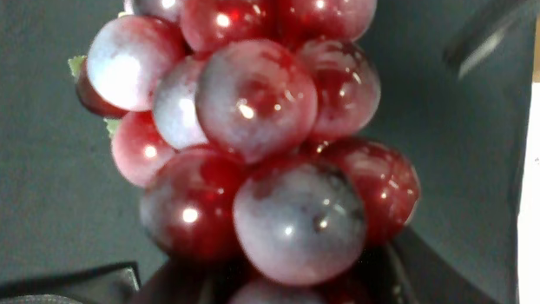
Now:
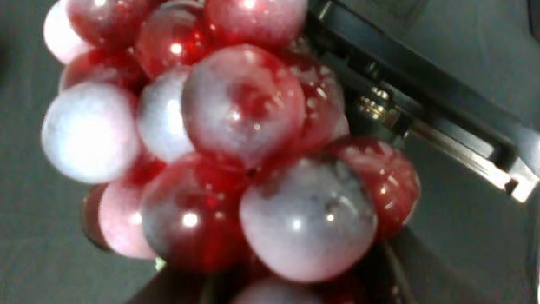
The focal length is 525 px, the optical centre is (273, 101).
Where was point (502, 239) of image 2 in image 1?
[484, 170]
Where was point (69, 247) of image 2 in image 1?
[44, 173]
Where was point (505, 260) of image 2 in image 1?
[486, 191]
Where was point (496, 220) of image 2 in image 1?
[479, 152]
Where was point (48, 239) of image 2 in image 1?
[21, 164]
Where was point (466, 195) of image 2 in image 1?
[451, 127]
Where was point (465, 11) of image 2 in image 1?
out of view
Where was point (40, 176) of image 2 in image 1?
[11, 101]
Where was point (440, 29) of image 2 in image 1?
out of view
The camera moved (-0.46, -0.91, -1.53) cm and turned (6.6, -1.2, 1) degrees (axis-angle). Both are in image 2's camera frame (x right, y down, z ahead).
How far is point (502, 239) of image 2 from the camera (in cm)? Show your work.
Same point in image 1: (484, 170)
Lens distortion: small
Corrected for the turn = (484, 170) rotated by (-6.6, 1.2, -1) degrees = (503, 230)
Disparity in y = 230 − 239 = -9 px, too small to triangulate
Depth ≈ 38.6 cm
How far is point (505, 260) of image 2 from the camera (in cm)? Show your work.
Same point in image 1: (486, 191)
Lens distortion: small
Corrected for the turn = (486, 191) rotated by (-6.6, 1.2, -1) degrees = (507, 252)
Disparity in y = 252 − 260 = -8 px, too small to triangulate
Depth ≈ 38.1 cm
